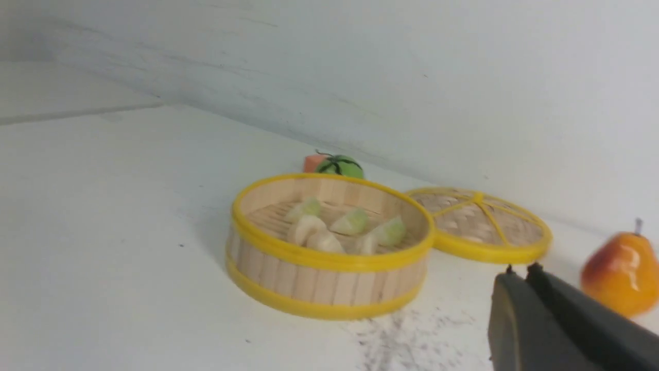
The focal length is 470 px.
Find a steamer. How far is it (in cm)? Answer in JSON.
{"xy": [329, 259], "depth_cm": 38.5}
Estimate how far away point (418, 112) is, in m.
0.812
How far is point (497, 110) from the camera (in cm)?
74.7
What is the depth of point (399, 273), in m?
0.407
